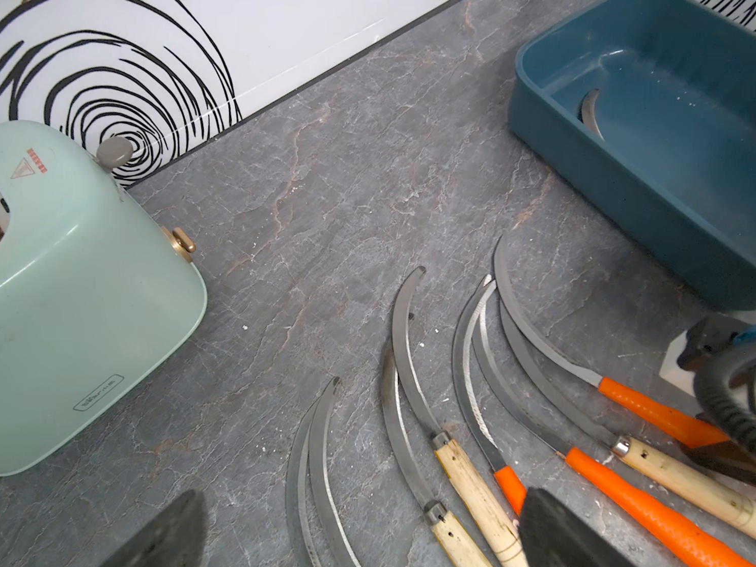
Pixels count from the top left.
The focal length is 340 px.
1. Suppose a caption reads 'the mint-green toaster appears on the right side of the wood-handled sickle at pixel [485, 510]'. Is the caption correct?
No.
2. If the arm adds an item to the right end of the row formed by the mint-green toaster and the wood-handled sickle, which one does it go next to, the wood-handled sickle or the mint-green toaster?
The wood-handled sickle.
